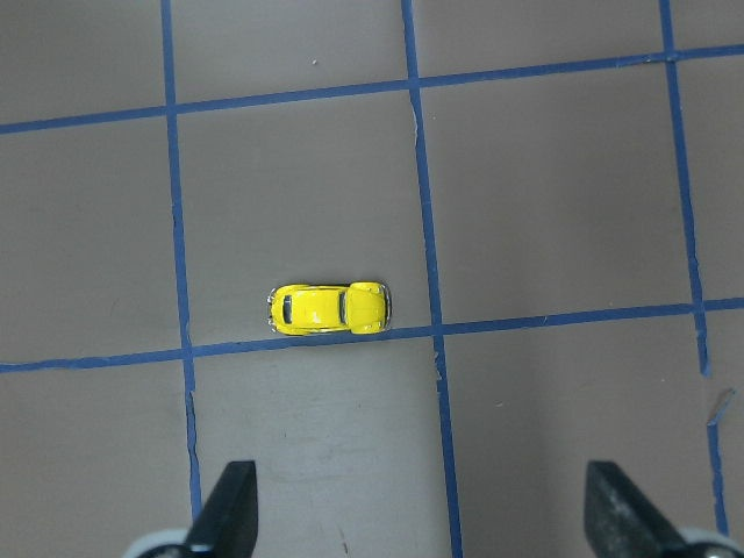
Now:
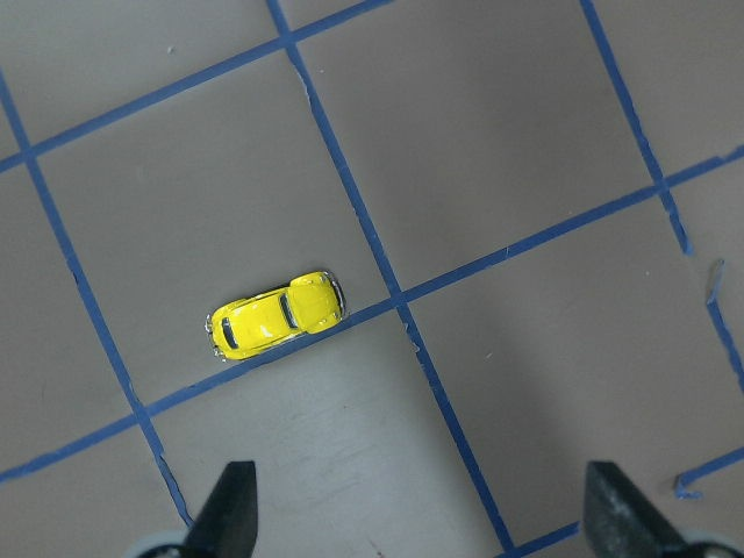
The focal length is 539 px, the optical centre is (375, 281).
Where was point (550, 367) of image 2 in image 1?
[549, 433]
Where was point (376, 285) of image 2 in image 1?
[422, 311]
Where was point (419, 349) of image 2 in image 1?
[441, 378]
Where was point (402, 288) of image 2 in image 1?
[444, 321]
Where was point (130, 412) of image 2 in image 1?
[179, 347]
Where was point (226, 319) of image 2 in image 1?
[289, 296]
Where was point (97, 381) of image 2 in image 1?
[161, 313]
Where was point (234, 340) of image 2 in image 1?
[290, 316]
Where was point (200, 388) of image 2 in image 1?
[244, 348]
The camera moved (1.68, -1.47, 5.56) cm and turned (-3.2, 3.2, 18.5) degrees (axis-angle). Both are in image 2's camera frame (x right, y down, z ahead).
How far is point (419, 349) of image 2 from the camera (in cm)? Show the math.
Same point in image 1: (441, 378)
Lens distortion: small
With the camera's turn undone = (441, 378) rotated by (3.2, -3.2, -18.5) degrees = (433, 326)
Shift in y = 326 - 349 = -23 px
Pixels from centre = 326 - 281 = 45 px
Depth = (focal length * move down - pixels from centre * move ahead) / shift = (539 * (-1.47) - 45 * 5.56) / (-23) = (-792.33 - 250.2) / (-23) = -1042.53 / (-23) = 45.3 cm
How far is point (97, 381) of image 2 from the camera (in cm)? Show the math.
Same point in image 1: (161, 313)
Lens distortion: small
With the camera's turn undone = (161, 313) rotated by (3.2, -3.2, -18.5) degrees = (144, 356)
Shift in x = 144 - 97 = 47 px
Pixels from centre = 144 - 375 = -231 px
Depth = (focal length * move right - pixels from centre * move ahead) / shift = (539 * 1.68 - (-231) * 5.56) / 47 = (905.52 - (-1284.36)) / 47 = 2189.88 / 47 = 46.6 cm
